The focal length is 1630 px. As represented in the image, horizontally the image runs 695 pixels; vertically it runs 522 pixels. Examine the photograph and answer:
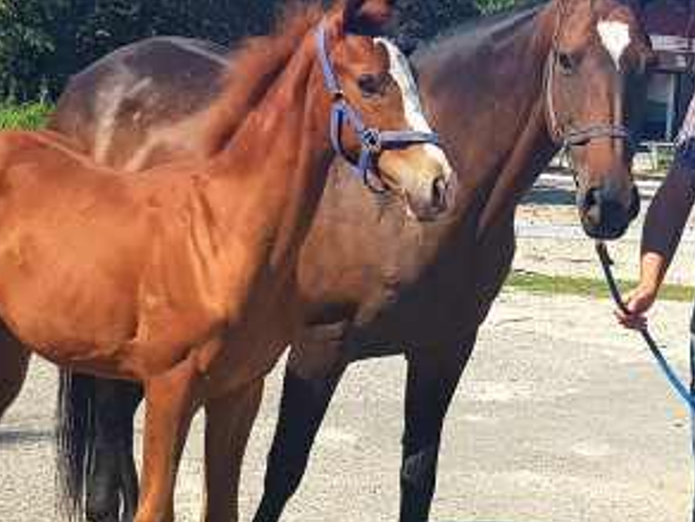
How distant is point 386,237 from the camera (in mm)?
5700

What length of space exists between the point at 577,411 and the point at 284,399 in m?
5.26

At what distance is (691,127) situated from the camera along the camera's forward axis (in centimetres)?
538

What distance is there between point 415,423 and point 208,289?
1.37 m

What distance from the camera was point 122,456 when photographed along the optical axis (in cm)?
690

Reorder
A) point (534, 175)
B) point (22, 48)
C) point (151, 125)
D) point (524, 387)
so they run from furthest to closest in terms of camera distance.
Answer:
point (22, 48) > point (524, 387) > point (151, 125) > point (534, 175)

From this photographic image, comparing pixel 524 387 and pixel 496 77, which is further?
pixel 524 387

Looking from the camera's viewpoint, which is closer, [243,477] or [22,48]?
[243,477]

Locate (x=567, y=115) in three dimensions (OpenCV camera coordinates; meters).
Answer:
(0.72, -0.48, 5.34)

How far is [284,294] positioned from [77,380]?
2.03 m

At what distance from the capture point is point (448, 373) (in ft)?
19.3

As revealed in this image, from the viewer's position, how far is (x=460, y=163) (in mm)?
5659

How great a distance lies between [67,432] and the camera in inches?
267

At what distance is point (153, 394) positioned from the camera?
490 centimetres

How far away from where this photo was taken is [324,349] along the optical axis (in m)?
5.78

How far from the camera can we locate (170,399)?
4.85m

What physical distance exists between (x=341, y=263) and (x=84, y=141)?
6.67 ft

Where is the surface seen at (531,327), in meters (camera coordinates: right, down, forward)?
(1.69, 0.61, 14.90)

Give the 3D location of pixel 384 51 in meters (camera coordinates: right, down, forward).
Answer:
(0.11, -0.60, 4.71)

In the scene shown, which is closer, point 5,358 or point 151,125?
point 5,358

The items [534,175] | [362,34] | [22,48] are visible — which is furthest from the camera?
[22,48]

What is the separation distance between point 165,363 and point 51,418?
5046 millimetres

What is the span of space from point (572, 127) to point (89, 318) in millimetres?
1655
